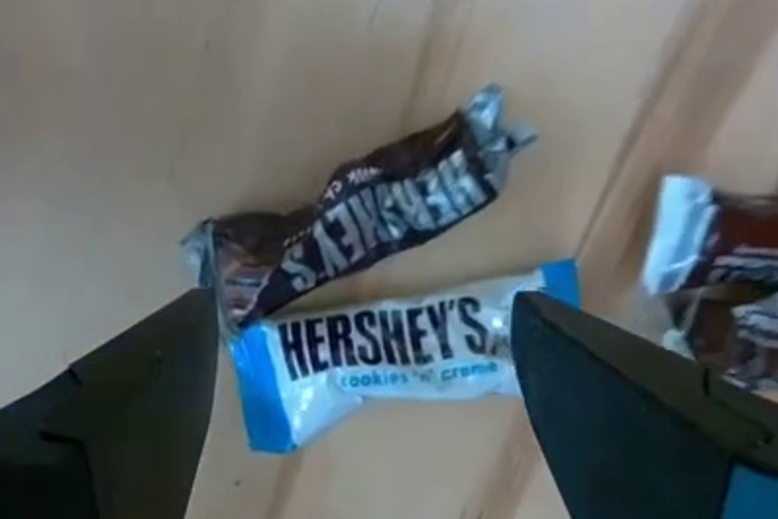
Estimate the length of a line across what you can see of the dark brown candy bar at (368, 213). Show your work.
Real size ≈ 2.2 cm
Edge pixels: (345, 163), (388, 254)
Apparent size = √((388 - 345)² + (254 - 163)²) = 101 px
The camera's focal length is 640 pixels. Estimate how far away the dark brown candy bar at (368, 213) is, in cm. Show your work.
Distance = focal length × real size / apparent size = 640 × 2.2 / 101 = 13.9 cm
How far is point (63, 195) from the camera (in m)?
0.15
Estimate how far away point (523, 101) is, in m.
0.15
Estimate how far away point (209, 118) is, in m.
0.15
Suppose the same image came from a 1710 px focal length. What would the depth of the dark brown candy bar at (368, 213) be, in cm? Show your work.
Distance = focal length × real size / apparent size = 1710 × 2.2 / 101 = 37.2 cm
